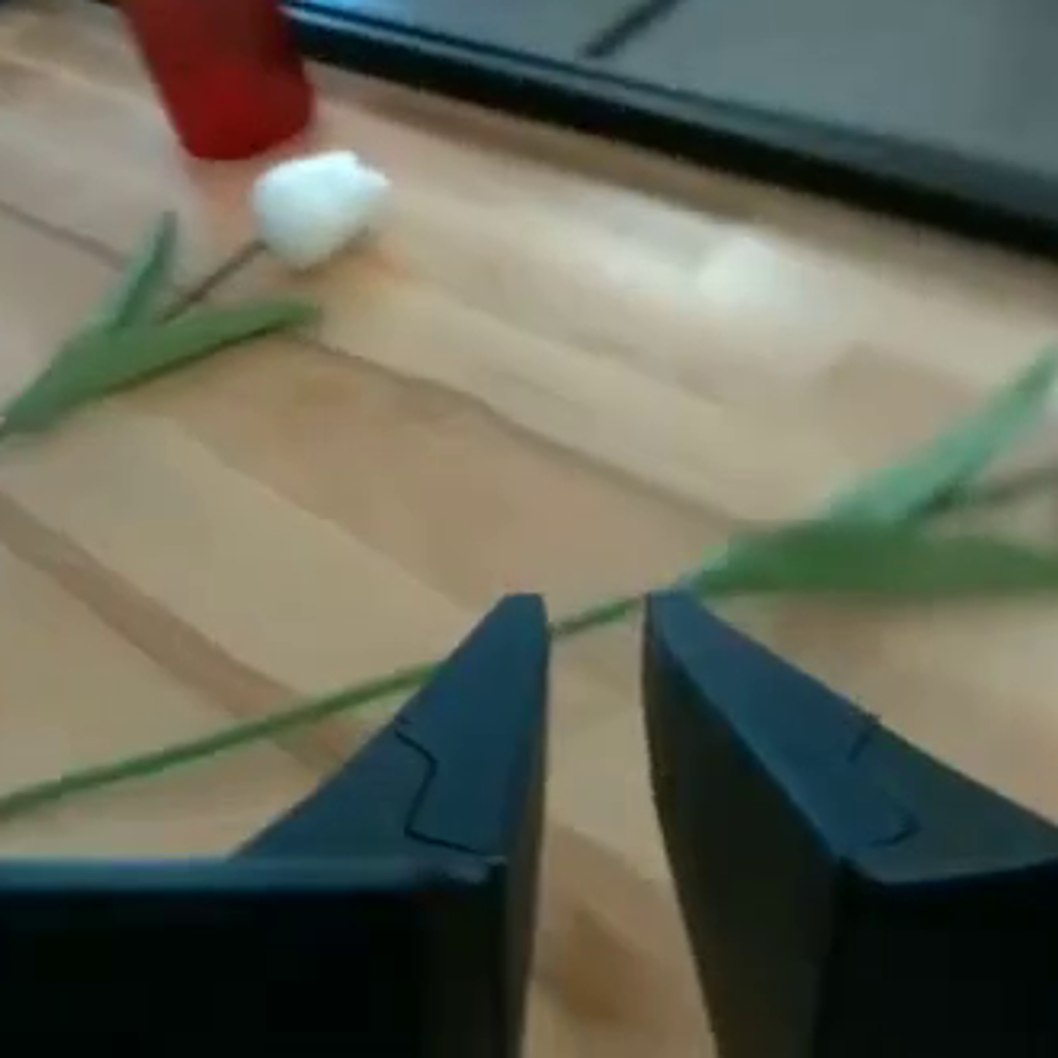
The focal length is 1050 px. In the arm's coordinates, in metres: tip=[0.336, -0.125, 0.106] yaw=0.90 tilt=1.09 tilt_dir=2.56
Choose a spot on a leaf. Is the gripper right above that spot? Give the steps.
Leaf: at (860, 559)
Where the gripper would land: (678, 984)
Gap right in the picture ≈ 0.051 m
Gap up in the picture ≈ 0.084 m
Picture right, in the arm's axes = (cos(yaw), sin(yaw)) = (cos(0.90), sin(0.90)) = (0.622, 0.783)
Picture up, in the arm's axes = (-sin(yaw), cos(yaw)) = (-0.783, 0.622)
Move = gap right · picture right + gap up · picture up = 0.051 · (0.622, 0.783) + 0.084 · (-0.783, 0.622) = (-0.034, 0.092) m
Target = tip + move = (0.336, -0.125) + (-0.034, 0.092) = (0.302, -0.033) m
Distance to move = √((-0.034)² + 0.092²) = 0.098 m
Lined up (within 0.02 m)? 0.098 ≥ 0.02, so no
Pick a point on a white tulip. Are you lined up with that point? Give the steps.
White tulip: at (319, 193)
Where the gripper would land: (678, 984)
Gap right in the picture ≈ -0.092 m
Gap up in the picture ≈ 0.238 m
Picture right, in the arm's axes = (cos(yaw), sin(yaw)) = (cos(0.90), sin(0.90)) = (0.622, 0.783)
Picture up, in the arm's axes = (-sin(yaw), cos(yaw)) = (-0.783, 0.622)
Move = gap right · picture right + gap up · picture up = -0.092 · (0.622, 0.783) + 0.238 · (-0.783, 0.622) = (-0.244, 0.076) m
Target = tip + move = (0.336, -0.125) + (-0.244, 0.076) = (0.092, -0.049) m
Distance to move = √((-0.244)² + 0.076²) = 0.256 m
Lined up (within 0.02 m)? 0.256 ≥ 0.02, so no
